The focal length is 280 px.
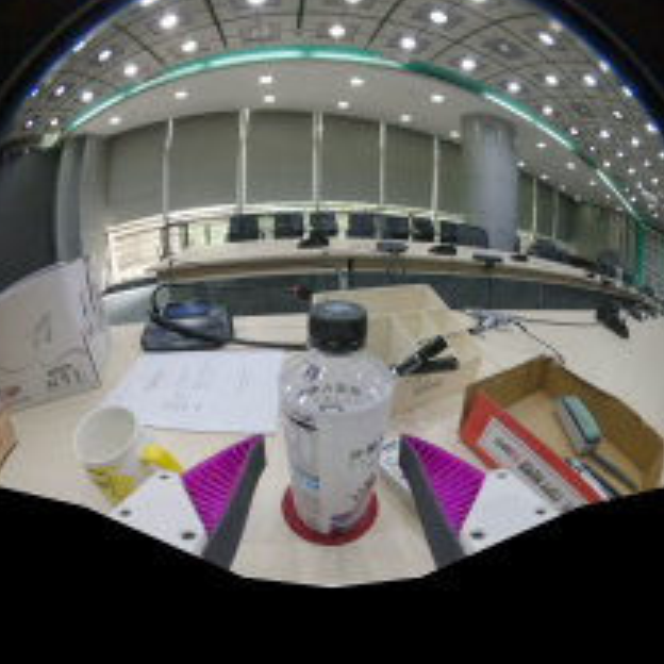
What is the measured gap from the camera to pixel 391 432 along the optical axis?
321mm

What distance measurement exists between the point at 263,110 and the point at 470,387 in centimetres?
549.6

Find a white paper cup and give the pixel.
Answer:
(106, 451)

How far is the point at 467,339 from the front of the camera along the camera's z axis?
404 mm

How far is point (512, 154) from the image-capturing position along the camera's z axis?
3.02 m

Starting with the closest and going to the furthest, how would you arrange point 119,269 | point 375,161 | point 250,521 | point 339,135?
point 250,521 < point 119,269 < point 339,135 < point 375,161

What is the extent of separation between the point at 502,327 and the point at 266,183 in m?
4.84

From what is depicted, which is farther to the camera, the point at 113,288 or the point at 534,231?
the point at 534,231

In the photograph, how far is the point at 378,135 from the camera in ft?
14.87

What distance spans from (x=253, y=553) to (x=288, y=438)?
0.13 m

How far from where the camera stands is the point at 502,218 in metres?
3.49

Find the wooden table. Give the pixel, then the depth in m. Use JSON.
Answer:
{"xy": [256, 541], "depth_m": 0.185}

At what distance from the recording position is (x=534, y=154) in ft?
12.62

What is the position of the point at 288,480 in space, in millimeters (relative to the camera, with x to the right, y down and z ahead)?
(-44, 151, 253)

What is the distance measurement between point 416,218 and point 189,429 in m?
5.84

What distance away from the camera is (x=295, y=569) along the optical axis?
16.1 centimetres

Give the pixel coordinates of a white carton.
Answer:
(39, 330)

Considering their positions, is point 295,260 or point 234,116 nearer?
point 295,260

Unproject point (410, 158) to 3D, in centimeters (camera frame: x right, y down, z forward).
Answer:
(164.8, -369.0, 489.9)

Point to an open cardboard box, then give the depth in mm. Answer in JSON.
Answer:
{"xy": [560, 429], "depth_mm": 283}

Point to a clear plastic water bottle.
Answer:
(333, 410)

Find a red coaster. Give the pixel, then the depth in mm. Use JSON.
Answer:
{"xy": [330, 537], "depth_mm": 191}

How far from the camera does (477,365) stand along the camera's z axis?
15.15 inches
